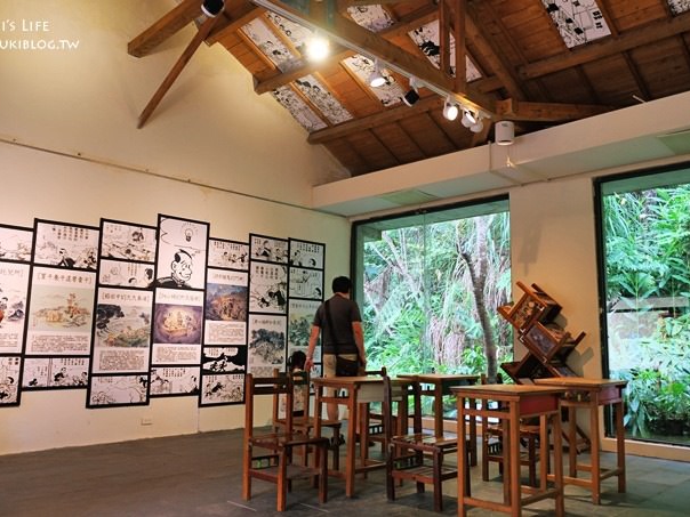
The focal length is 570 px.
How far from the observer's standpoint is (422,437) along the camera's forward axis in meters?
3.92

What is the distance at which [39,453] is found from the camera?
16.5ft

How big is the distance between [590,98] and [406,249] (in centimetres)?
298

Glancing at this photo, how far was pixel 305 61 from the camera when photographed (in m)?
6.64

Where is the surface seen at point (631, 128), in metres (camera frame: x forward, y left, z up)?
(5.18, -2.56, 1.17)

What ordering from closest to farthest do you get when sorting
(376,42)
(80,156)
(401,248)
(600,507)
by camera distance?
(600,507) → (376,42) → (80,156) → (401,248)

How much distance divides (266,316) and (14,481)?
3.50 m

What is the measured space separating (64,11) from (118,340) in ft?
10.9

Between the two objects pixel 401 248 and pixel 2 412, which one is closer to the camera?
pixel 2 412

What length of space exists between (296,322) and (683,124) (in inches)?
188

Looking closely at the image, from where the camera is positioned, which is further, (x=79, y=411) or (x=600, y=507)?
(x=79, y=411)

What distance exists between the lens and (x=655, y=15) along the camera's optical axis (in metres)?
5.06

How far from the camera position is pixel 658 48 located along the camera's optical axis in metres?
5.30

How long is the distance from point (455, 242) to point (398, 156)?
1428mm

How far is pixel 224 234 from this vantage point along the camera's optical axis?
22.3 ft

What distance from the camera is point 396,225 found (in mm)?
8135

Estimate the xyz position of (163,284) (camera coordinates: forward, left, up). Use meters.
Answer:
(6.17, 1.97, -0.29)

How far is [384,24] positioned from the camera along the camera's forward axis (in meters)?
5.99

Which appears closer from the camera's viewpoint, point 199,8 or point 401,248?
point 199,8

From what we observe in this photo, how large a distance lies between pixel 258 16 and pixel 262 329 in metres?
3.62

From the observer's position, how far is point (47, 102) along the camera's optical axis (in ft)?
18.0

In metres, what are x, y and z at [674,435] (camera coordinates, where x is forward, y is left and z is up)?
(5.40, -3.07, -1.65)

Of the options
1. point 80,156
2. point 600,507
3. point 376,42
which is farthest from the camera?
point 80,156
